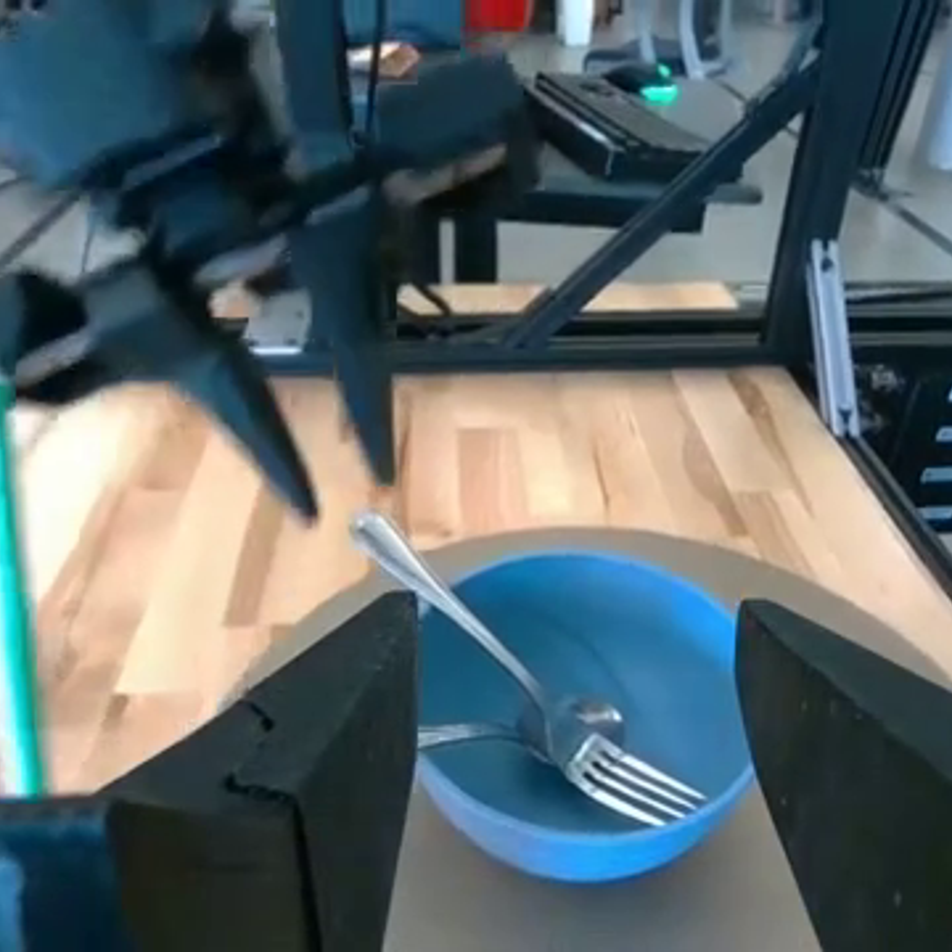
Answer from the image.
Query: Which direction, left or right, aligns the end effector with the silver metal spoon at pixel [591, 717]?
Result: Right
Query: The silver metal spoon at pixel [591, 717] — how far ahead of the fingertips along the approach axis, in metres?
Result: About 0.236 metres
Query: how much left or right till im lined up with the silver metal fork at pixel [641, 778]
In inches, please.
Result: Right: 1.8 inches
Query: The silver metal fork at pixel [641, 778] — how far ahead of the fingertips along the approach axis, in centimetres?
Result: About 20.4 centimetres
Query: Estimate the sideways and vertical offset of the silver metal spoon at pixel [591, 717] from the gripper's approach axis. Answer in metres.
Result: Right: 0.026 metres and down: 0.179 metres
